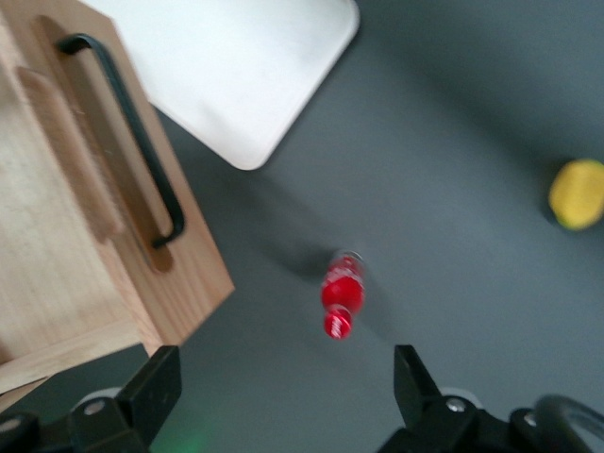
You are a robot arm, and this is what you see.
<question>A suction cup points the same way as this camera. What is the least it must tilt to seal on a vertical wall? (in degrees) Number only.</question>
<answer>74</answer>
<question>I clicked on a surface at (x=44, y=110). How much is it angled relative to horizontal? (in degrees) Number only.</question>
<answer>89</answer>
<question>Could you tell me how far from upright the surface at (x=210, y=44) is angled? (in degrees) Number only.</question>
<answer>89</answer>
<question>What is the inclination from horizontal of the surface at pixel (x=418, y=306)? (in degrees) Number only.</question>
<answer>0</answer>
